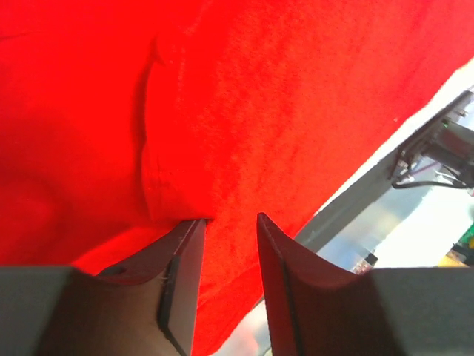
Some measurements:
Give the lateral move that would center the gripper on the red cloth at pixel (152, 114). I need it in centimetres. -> left 3.3
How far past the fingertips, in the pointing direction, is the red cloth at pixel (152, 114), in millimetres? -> 21
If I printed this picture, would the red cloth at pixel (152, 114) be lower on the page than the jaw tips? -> no
